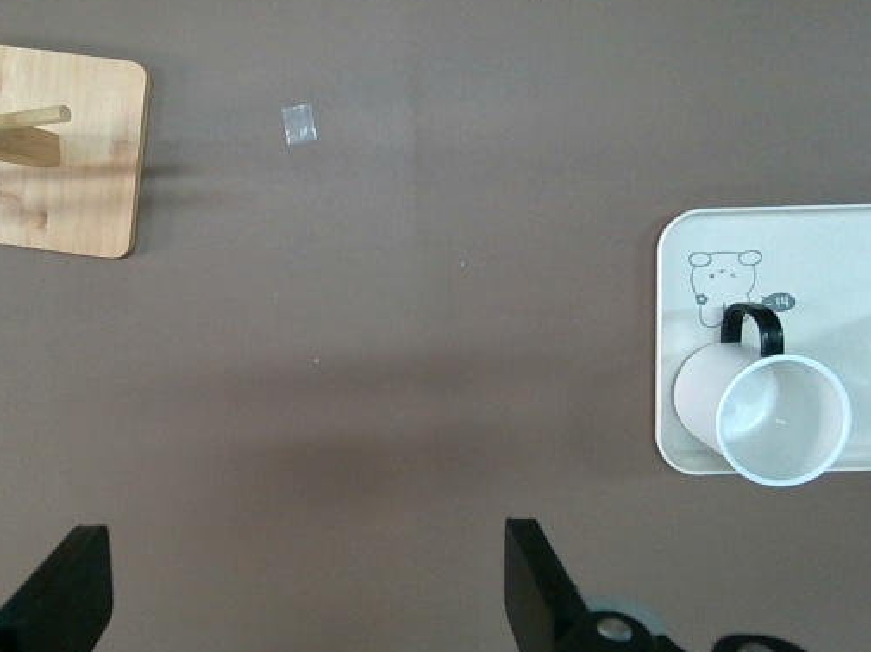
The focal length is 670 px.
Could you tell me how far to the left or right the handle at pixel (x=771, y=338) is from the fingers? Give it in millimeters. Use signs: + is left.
-309
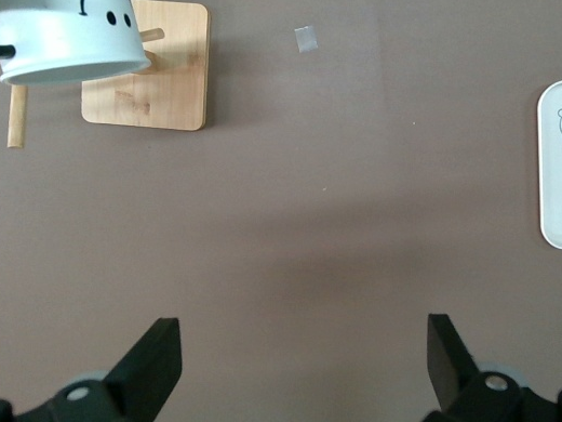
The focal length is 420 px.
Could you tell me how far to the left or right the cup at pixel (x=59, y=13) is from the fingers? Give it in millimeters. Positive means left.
161
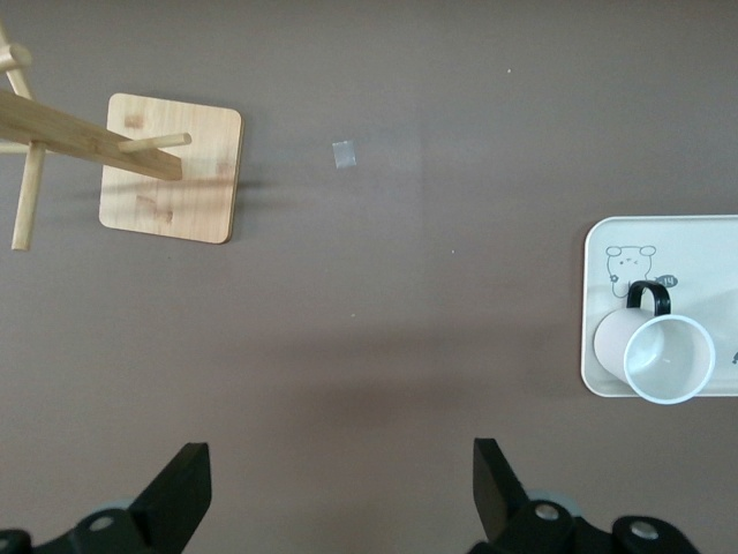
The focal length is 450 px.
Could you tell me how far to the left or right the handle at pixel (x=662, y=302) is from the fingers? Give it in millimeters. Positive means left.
-317
